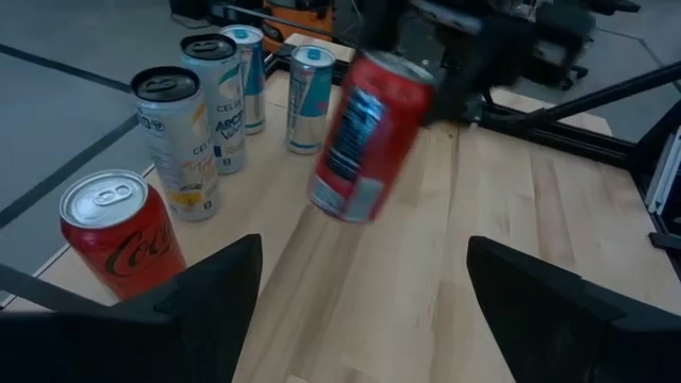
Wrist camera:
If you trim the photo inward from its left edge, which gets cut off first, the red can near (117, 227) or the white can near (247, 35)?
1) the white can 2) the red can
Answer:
2
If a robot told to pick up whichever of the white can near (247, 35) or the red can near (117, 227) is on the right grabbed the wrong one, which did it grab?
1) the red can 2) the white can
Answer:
1
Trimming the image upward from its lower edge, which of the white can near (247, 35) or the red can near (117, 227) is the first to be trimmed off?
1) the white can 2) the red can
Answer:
2
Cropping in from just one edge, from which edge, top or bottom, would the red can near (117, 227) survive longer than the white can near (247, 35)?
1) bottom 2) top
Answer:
2
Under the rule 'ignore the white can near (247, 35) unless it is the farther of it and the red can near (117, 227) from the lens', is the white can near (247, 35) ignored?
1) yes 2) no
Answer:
2
